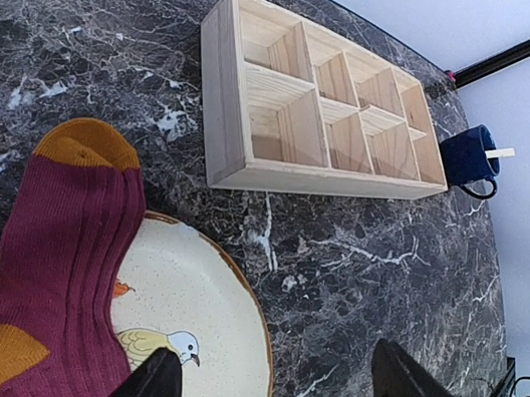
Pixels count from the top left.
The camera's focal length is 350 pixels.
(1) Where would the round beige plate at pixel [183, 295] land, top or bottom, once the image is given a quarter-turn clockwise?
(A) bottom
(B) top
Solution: B
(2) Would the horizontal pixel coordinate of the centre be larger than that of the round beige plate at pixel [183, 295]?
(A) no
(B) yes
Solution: B
